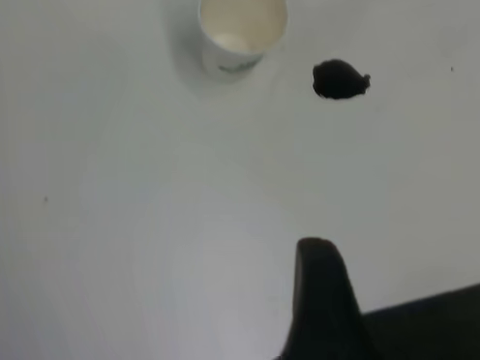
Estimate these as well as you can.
If air were blown at the stain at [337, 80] from the outside inward toward the photo's middle, which way would the stain be pushed, left or right?

left

A speaker who always confuses left and right asks for 'the right one' of the cup and the stain in this picture. Which do they actually want, the stain or the cup?

the cup

If the photo were rotated 90 degrees clockwise, which would be further right: the stain or the cup?

the cup

